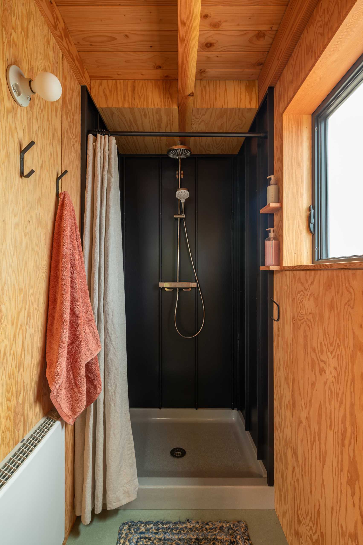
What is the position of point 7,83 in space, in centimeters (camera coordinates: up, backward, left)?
(60, -89, 55)

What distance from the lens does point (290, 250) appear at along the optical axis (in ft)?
4.56

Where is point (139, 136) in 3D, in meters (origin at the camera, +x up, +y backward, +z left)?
(0.82, -1.67, 0.25)

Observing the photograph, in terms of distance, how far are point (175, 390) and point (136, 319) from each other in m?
0.71

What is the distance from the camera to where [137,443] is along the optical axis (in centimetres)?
207

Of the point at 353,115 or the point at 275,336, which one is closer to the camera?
the point at 353,115

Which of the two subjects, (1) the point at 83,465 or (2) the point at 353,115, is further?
(1) the point at 83,465

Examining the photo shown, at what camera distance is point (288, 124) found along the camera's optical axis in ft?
4.52

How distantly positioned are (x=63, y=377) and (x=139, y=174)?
1862 mm

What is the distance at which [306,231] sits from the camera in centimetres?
139

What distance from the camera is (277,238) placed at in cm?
147

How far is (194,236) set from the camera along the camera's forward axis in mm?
2457

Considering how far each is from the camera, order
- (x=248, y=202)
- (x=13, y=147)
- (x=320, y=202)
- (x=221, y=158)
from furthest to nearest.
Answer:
(x=221, y=158) > (x=248, y=202) > (x=320, y=202) > (x=13, y=147)

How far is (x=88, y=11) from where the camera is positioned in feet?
4.26

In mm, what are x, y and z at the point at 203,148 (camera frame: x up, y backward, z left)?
(1014, -2281, -177)

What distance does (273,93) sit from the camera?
155 centimetres

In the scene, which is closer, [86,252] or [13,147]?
[13,147]

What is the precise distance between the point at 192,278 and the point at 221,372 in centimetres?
86

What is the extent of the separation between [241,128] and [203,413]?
7.57 feet

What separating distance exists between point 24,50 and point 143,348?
208cm

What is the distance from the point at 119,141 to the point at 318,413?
2.15 m

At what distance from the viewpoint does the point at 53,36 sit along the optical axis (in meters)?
1.23

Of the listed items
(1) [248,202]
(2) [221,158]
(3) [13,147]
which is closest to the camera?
(3) [13,147]
